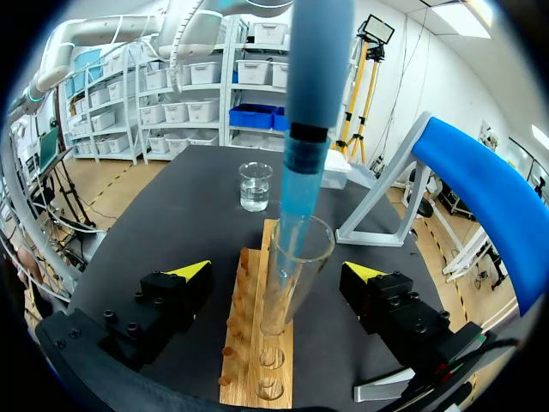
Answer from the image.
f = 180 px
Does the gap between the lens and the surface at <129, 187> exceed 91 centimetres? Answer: yes
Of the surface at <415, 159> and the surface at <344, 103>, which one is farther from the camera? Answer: surface at <344, 103>
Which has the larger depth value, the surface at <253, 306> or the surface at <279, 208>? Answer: surface at <279, 208>
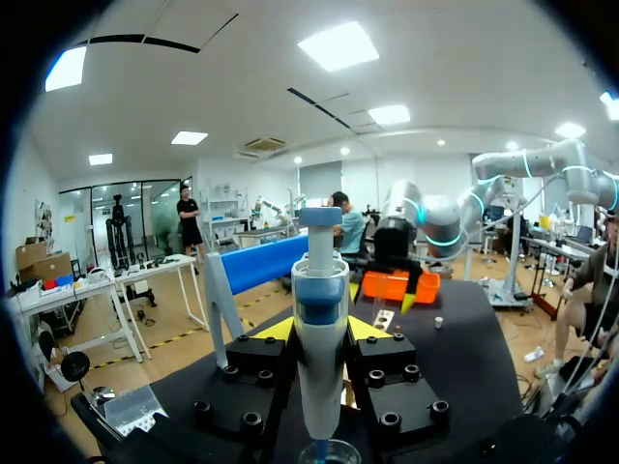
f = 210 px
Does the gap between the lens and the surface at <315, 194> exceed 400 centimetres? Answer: yes
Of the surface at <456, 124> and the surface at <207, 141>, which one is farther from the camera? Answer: surface at <207, 141>
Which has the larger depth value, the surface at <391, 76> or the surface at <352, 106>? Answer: surface at <352, 106>
